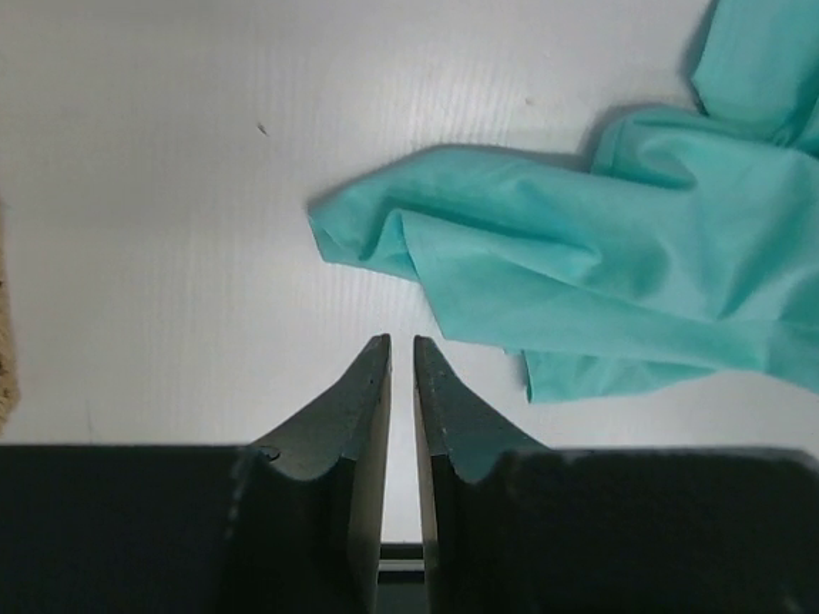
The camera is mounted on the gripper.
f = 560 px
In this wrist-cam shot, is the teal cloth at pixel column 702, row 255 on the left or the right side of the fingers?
Right.

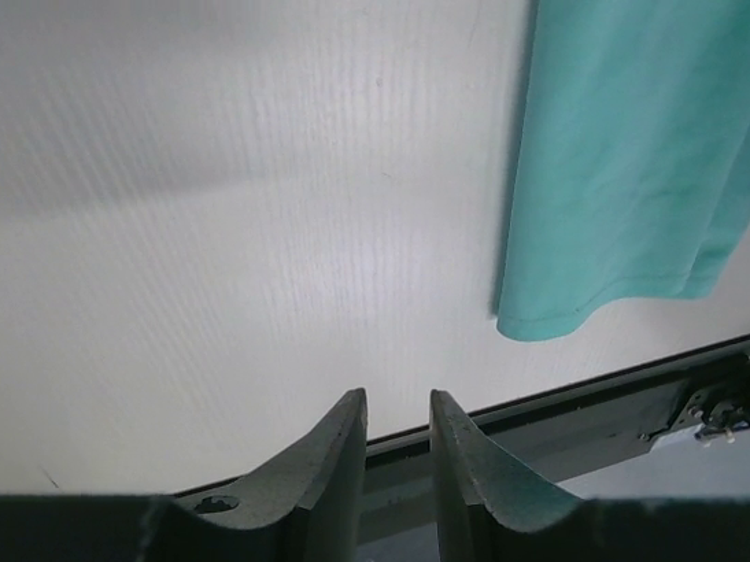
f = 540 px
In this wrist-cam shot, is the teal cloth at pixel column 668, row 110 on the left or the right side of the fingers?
Right.

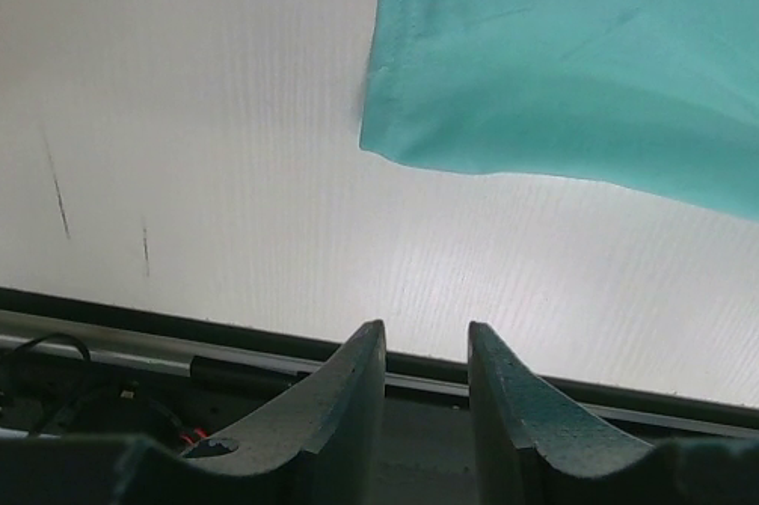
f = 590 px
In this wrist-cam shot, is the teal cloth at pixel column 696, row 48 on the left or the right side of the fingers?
Right.

